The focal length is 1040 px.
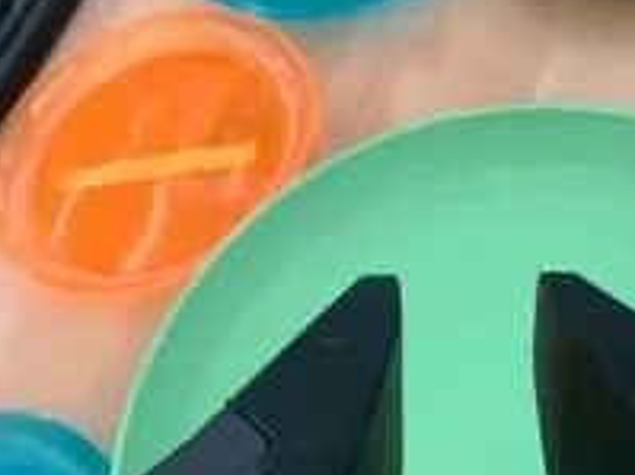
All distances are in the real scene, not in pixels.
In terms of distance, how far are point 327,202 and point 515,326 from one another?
3.31 inches

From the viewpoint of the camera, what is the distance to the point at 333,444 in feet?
0.230

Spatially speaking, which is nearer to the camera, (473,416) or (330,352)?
(330,352)

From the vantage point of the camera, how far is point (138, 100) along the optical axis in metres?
0.500

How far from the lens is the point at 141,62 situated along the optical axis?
1.667 feet

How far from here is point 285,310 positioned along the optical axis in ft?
1.274

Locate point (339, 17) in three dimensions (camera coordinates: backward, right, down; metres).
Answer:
(-0.493, 0.011, -0.106)

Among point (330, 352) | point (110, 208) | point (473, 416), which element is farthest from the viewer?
point (110, 208)

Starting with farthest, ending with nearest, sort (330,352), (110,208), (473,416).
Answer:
(110,208) > (473,416) > (330,352)

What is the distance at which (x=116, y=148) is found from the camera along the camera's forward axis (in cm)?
48.9

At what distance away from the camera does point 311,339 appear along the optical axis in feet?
0.292

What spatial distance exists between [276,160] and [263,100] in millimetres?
37

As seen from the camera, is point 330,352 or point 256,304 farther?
point 256,304

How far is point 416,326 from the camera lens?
1.244 feet

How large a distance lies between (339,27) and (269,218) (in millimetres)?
140

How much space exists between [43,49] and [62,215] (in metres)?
0.110

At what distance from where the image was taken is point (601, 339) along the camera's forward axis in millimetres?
88

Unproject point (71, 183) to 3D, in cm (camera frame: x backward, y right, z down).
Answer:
(-48.5, -11.3, -2.6)

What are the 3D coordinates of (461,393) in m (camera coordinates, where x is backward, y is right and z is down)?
(-0.363, 0.050, 0.054)

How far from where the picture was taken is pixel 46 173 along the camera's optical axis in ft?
1.607

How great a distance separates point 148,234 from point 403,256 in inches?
4.94

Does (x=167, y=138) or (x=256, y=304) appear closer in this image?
(x=256, y=304)
